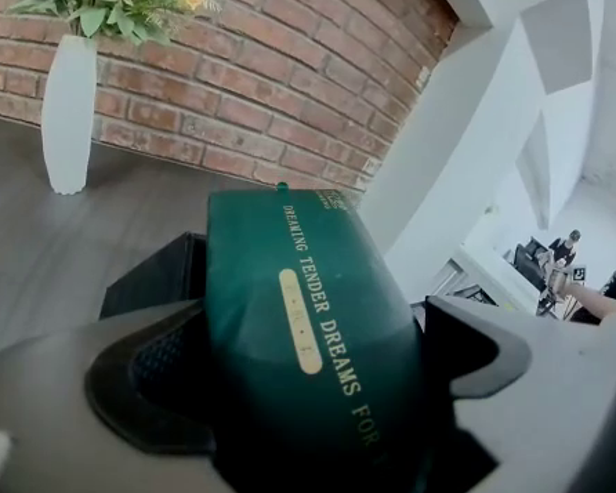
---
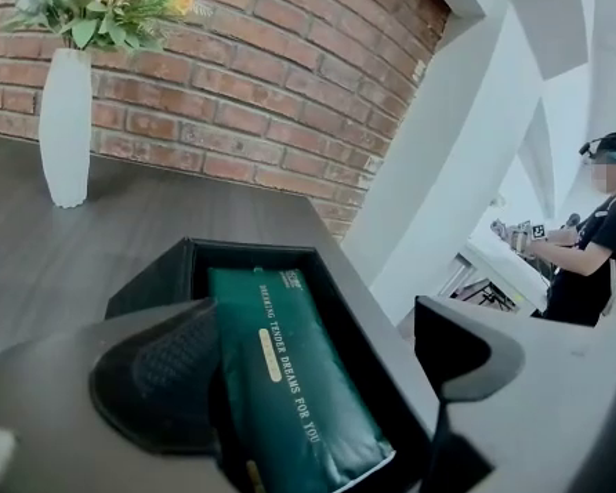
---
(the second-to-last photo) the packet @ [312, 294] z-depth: 9.2 centimeters
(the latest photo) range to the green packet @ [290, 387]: 11.3 centimeters
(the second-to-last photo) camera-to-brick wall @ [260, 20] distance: 24.4 centimeters
